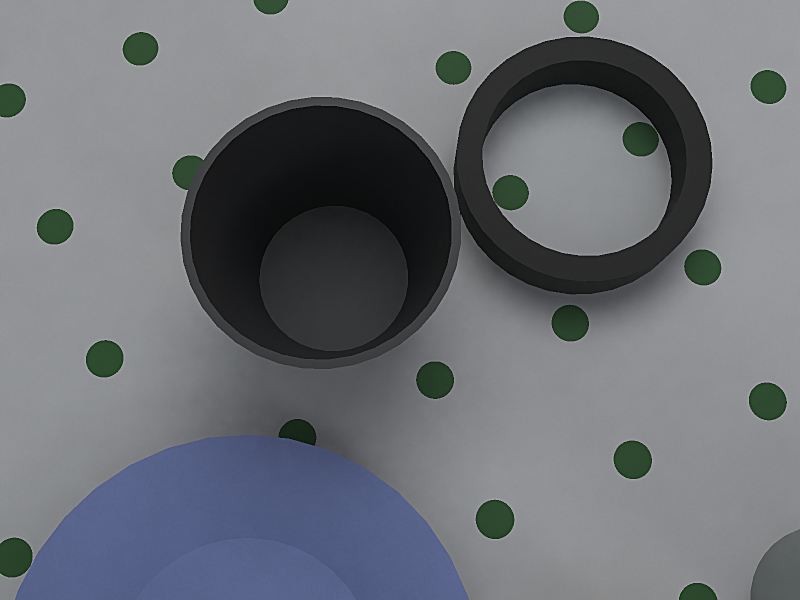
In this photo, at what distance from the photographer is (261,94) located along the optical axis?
17.74 inches

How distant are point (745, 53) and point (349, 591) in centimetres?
26.2

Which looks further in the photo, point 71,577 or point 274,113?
point 71,577

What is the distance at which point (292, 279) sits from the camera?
43.2cm

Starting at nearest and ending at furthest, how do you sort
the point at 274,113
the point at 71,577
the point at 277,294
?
the point at 274,113 → the point at 71,577 → the point at 277,294

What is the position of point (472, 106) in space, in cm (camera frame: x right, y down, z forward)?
(2.7, -7.3, 42.4)

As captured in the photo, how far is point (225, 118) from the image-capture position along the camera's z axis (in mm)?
449

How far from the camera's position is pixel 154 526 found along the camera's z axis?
1.339ft

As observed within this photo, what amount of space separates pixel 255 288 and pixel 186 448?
6.4 centimetres

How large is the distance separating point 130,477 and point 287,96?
6.30 inches

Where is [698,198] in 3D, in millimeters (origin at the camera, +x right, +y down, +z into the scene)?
(110, -37, 417)

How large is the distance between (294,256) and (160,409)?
7.7 centimetres

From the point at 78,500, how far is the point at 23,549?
2.6 centimetres

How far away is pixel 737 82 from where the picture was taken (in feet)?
1.482

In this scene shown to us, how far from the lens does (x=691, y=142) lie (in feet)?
1.383

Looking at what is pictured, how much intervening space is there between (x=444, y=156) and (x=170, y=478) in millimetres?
162

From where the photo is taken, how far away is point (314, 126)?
1.251 feet

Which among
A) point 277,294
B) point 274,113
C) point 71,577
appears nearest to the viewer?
point 274,113

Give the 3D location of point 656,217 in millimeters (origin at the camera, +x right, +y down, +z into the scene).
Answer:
(100, -32, 441)

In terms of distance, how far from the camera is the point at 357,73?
1.484 feet

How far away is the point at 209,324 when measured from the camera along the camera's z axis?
0.433 metres

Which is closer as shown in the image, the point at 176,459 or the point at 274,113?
the point at 274,113

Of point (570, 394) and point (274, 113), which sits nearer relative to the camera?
point (274, 113)
